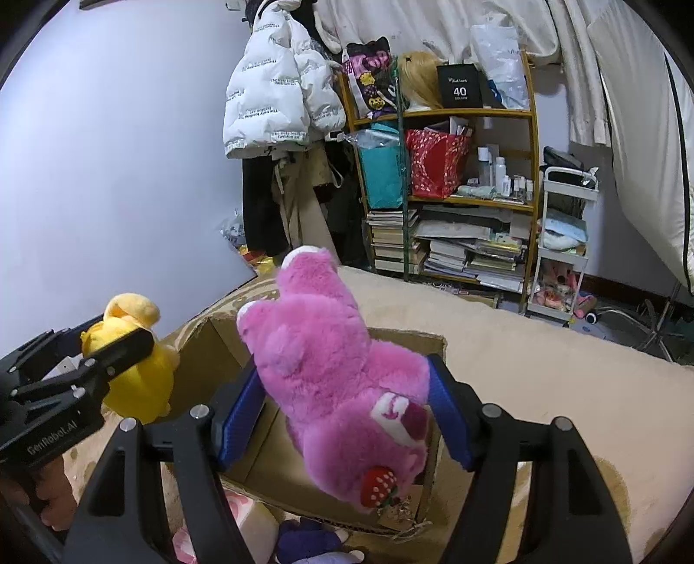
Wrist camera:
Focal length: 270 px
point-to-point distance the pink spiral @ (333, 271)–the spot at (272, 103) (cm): Pink spiral not found
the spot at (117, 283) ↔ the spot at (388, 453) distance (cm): 128.0
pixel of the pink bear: (334, 369)
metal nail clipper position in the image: No metal nail clipper visible
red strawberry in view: Yep
